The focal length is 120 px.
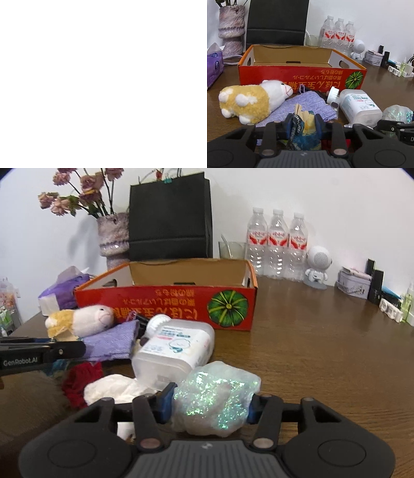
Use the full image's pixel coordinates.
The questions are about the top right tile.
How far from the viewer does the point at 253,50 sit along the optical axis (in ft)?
1.327

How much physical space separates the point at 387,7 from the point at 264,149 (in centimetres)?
96.9

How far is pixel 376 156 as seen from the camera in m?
0.050

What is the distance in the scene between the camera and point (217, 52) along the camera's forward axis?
28.1 centimetres

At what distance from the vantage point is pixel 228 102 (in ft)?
0.533

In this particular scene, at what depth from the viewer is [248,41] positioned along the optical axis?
449 mm

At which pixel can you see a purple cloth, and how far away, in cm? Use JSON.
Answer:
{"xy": [308, 104], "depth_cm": 22.1}

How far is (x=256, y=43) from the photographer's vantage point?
466 millimetres

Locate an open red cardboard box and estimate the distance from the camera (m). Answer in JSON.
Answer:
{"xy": [302, 77], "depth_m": 0.270}

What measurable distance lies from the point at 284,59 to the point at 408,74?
0.800 m

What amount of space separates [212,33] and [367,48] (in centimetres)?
94.3

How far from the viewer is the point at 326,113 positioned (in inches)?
8.01

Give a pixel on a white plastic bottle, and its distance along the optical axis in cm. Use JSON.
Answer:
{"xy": [358, 107], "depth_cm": 20.6}

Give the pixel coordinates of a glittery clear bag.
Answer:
(397, 110)

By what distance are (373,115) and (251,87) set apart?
0.211 m

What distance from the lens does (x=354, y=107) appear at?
21.0cm

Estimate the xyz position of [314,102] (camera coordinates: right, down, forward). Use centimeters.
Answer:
(0.7, 3.4, 22.7)

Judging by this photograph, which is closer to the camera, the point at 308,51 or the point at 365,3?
the point at 308,51

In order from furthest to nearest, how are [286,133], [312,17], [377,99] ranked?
1. [312,17]
2. [377,99]
3. [286,133]

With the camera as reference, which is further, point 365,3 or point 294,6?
point 365,3

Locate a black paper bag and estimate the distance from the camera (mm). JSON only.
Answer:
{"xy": [279, 17], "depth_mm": 446}

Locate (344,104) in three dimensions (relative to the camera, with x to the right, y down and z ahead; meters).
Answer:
(0.067, 0.039, 0.235)
